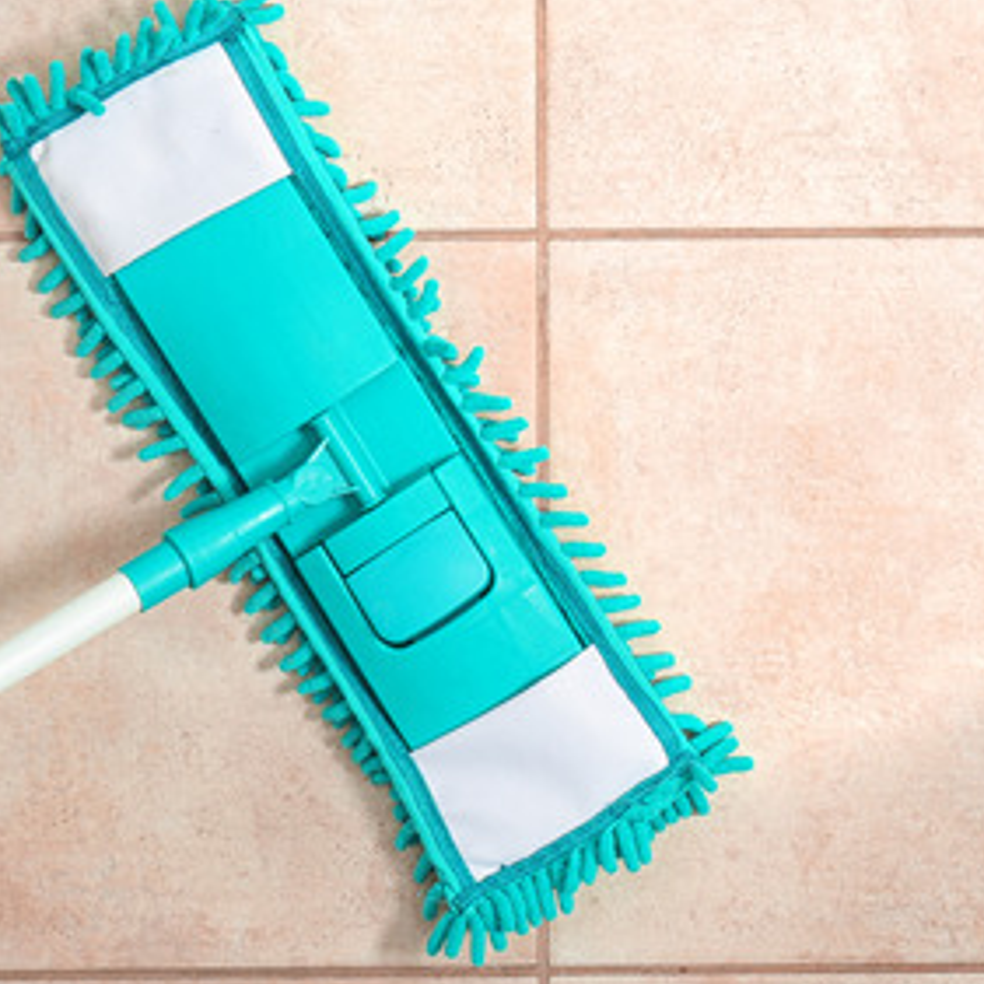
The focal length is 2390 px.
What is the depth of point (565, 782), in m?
1.051
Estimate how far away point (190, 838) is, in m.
1.076
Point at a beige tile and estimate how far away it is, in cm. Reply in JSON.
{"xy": [936, 586], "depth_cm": 107.3}
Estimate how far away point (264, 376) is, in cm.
103.0
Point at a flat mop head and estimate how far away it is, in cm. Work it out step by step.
Location: (411, 439)
Edge pixels: (96, 54), (607, 866)
Apparent size = sqrt((607 - 96)^2 + (866 - 54)^2) = 959 px
Actual size: about 41.8 cm
Depth = focal length * actual size / apparent size = 2390 * 41.8 / 959 = 104.2 cm
